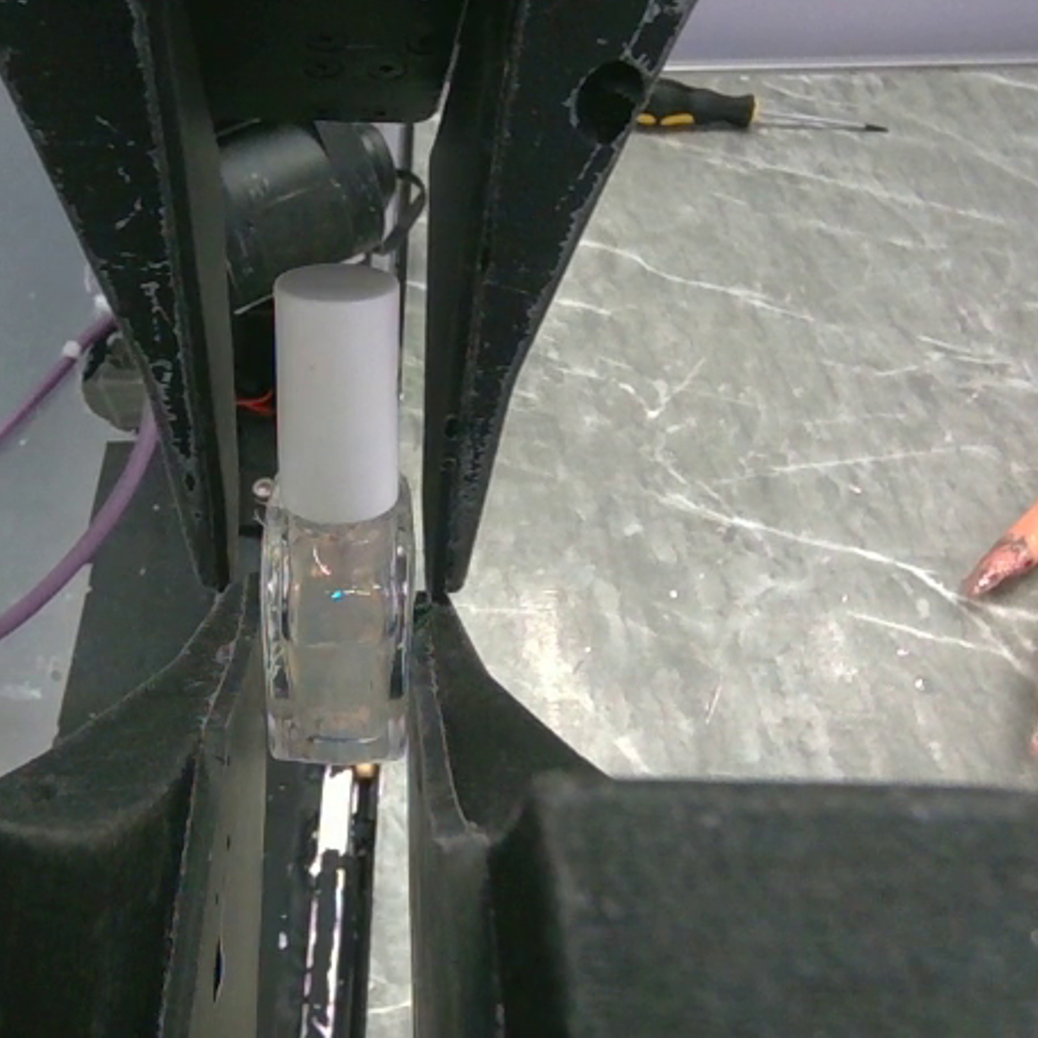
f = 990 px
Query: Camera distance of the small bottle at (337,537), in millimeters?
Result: 130 millimeters
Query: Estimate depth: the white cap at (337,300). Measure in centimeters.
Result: 11.7 centimeters
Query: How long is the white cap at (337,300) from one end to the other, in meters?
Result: 0.033 meters
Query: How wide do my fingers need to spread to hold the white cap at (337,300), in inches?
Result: 0.6 inches
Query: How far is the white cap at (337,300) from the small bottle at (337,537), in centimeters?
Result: 3.1 centimeters
